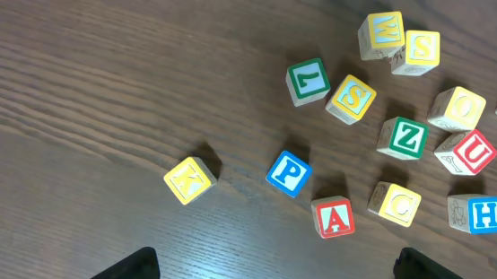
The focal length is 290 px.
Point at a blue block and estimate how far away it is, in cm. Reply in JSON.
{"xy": [484, 206], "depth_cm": 25.0}
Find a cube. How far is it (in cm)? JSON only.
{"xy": [355, 94], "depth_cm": 24.9}
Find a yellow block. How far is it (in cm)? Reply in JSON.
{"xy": [399, 207], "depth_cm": 24.8}
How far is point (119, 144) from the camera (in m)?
0.273
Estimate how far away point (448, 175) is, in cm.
28.0
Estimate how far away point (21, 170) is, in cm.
27.0
